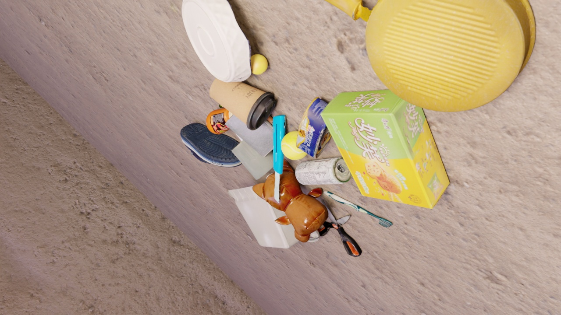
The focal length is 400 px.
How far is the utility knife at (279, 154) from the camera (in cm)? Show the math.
Edge pixels: (278, 115), (278, 202)
Real size parallel to the image plane ~ 20.7 cm
Apparent size = 202 - 115 = 87 px
Distance = focal length * real size / apparent size = 400 * 20.7 / 87 = 95.2 cm
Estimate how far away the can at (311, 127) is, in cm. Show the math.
Edge pixels: (327, 103), (300, 149)
Real size parallel to the image plane ~ 10.8 cm
Apparent size = sqrt((327 - 300)**2 + (149 - 103)**2) = 53 px
Distance = focal length * real size / apparent size = 400 * 10.8 / 53 = 81.5 cm
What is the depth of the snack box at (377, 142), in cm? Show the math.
Edge pixels: (367, 90), (425, 208)
Real size parallel to the image plane ~ 23.2 cm
Apparent size = sqrt((425 - 367)**2 + (208 - 90)**2) = 131 px
Distance = focal length * real size / apparent size = 400 * 23.2 / 131 = 70.8 cm
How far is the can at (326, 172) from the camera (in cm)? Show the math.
Edge pixels: (295, 175), (349, 169)
Real size parallel to the image plane ~ 12.2 cm
Apparent size = sqrt((349 - 295)**2 + (175 - 169)**2) = 54 px
Distance = focal length * real size / apparent size = 400 * 12.2 / 54 = 90.4 cm
